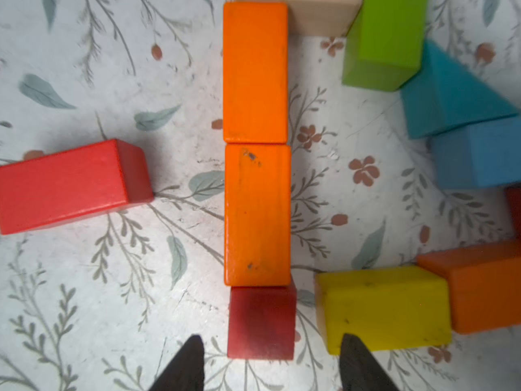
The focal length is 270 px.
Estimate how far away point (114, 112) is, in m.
0.15
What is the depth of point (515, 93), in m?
0.16
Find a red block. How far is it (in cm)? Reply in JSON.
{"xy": [52, 190], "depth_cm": 11.9}
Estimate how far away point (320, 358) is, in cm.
15.2
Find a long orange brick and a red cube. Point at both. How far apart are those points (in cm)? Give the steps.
Long orange brick: at (257, 168), depth ~ 12.2 cm
Red cube: at (263, 307), depth ~ 12.0 cm
Gap across the image ~ 5.7 cm
Depth gap = 12.2 - 12.0 = 0.2 cm
Distance = sqrt(gap across the image**2 + depth gap**2) = sqrt(5.7**2 + 0.2**2) = 5.7 cm
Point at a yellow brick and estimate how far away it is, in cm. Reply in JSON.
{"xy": [384, 305], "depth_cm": 12.4}
